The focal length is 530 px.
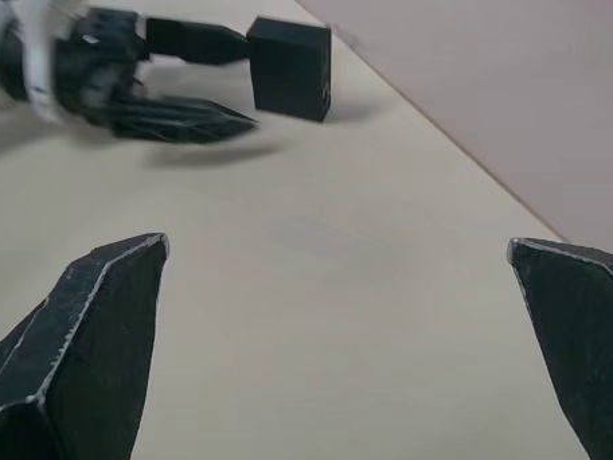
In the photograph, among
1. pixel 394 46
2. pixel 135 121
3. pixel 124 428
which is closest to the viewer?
pixel 124 428

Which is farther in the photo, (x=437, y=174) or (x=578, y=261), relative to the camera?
(x=437, y=174)

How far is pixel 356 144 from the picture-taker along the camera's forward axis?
12.05 inches

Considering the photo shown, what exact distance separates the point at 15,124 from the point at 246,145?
0.15 metres

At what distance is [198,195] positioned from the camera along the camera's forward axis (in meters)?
0.28

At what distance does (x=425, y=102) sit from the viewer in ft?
1.08

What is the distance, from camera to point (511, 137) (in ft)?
1.02

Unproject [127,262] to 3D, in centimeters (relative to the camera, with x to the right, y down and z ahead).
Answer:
(-2.7, 0.5, 8.1)

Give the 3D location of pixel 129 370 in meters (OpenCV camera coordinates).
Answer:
(-0.026, 0.020, 0.078)

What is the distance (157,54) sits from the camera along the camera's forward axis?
1.017ft

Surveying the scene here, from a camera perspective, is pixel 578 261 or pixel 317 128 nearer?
pixel 578 261

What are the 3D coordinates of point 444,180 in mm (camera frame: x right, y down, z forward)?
(75, -27, 289)

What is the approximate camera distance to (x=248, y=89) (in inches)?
13.22

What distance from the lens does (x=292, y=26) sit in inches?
11.46

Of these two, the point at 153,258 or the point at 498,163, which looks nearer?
the point at 153,258

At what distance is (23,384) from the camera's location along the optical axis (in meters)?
0.06

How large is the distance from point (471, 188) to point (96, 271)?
0.24 meters

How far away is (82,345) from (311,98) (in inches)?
10.11

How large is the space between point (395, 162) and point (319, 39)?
0.08 meters

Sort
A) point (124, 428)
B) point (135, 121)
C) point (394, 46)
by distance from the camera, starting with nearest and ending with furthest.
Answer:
point (124, 428) < point (135, 121) < point (394, 46)

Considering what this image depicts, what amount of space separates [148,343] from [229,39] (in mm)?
244

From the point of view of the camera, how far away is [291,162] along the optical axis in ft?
0.97

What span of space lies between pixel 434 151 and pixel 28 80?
226 millimetres
